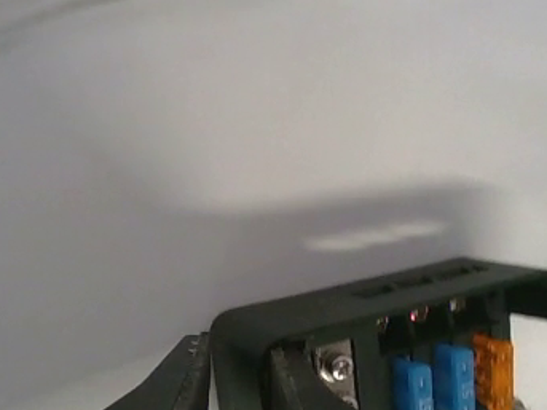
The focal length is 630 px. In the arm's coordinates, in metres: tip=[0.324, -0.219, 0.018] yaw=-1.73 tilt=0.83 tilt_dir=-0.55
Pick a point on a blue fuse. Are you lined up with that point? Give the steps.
Blue fuse: at (455, 361)
Spot straight below the gripper: (203, 337)
Offset right in the image ≈ 0.058 m
Offset up in the image ≈ -0.006 m
Image right, in the arm's axes = (cos(yaw), sin(yaw)) = (cos(-1.73), sin(-1.73)) = (-0.159, -0.987)
Image up, in the arm's axes = (-sin(yaw), cos(yaw)) = (0.987, -0.159)
Move = offset right × image right + offset up × image up = 0.058 × (-0.159, -0.987) + (-0.006) × (0.987, -0.159) = (-0.015, -0.056) m
Target = tip + move = (0.324, -0.219) + (-0.015, -0.056) = (0.309, -0.275) m
Distance to move = √((-0.015)² + (-0.056)²) = 0.058 m
Lined up (within 0.02 m)? 0.058 ≥ 0.02, so no
